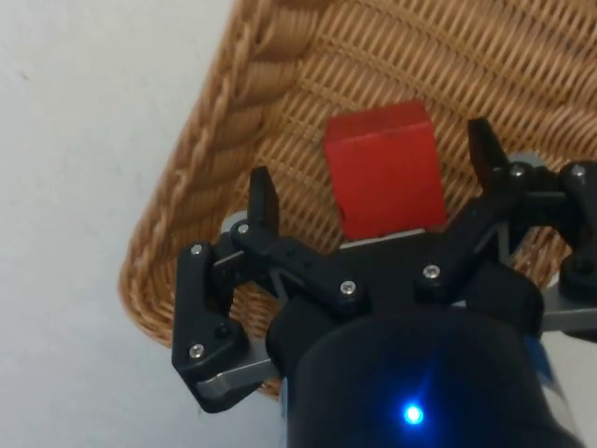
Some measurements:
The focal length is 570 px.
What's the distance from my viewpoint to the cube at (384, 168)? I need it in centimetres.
25.9 cm.
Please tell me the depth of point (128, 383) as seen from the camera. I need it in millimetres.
408 mm.
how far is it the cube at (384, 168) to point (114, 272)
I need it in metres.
0.202 m.
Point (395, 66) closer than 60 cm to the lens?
Yep.
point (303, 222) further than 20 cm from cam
Yep.
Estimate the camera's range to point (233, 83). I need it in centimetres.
25.6 cm.
